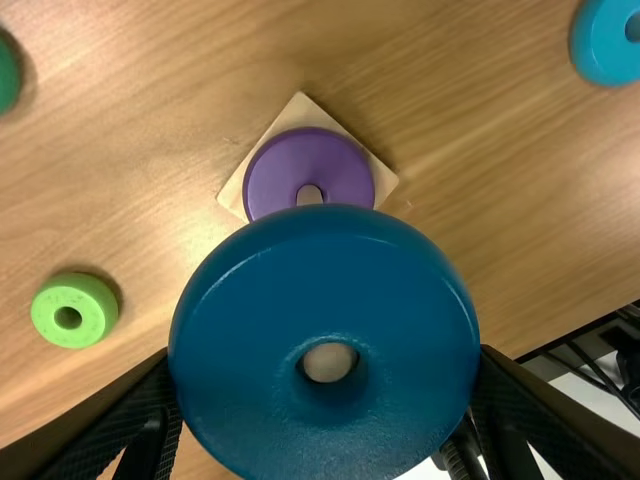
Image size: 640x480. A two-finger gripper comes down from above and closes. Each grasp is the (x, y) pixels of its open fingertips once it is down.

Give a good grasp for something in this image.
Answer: [[35, 269], [123, 337]]

